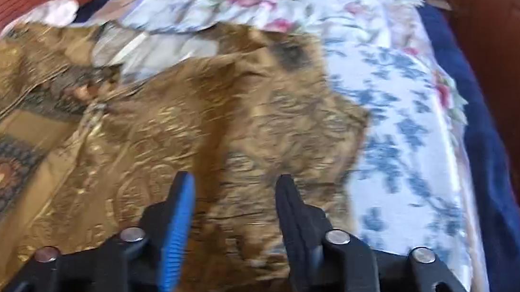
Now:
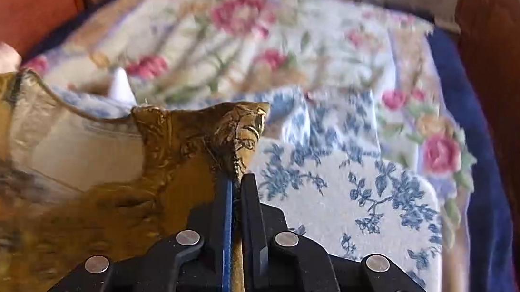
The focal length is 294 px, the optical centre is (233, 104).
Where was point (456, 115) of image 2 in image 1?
[446, 68]
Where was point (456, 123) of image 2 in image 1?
[446, 73]
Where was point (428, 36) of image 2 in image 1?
[418, 7]
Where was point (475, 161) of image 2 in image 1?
[466, 102]
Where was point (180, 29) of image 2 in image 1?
[195, 5]
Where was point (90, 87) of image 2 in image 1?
hidden
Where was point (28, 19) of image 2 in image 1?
hidden
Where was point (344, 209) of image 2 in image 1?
[363, 67]
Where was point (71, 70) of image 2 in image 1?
hidden
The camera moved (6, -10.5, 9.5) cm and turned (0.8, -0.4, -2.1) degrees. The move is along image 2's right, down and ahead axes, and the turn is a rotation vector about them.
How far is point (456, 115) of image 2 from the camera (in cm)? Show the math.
In image 1: (446, 68)
Lens distortion: too large to triangulate
Estimated depth ≈ 59.9 cm
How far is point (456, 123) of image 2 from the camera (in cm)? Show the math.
In image 1: (446, 73)
Lens distortion: too large to triangulate
Estimated depth ≈ 57.9 cm
